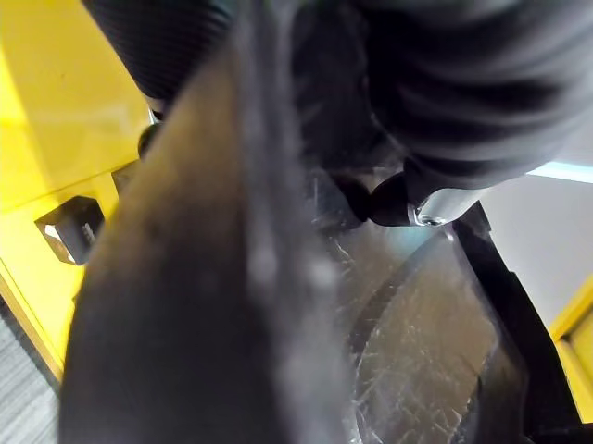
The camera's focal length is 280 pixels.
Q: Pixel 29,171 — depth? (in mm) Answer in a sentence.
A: Looking through the camera, pixel 29,171 is about 478 millimeters away.
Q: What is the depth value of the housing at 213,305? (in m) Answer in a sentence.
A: From where the picture was taken, the housing at 213,305 is about 0.058 meters away.
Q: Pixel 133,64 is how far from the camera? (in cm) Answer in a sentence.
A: From the lens, pixel 133,64 is about 6.5 centimeters away.
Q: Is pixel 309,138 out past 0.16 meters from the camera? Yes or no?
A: no
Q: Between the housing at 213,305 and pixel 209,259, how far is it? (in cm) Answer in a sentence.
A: The 3D distance between pixel 209,259 and the housing at 213,305 comes to 1.0 centimeters.
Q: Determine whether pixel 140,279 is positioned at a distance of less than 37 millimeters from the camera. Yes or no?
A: no
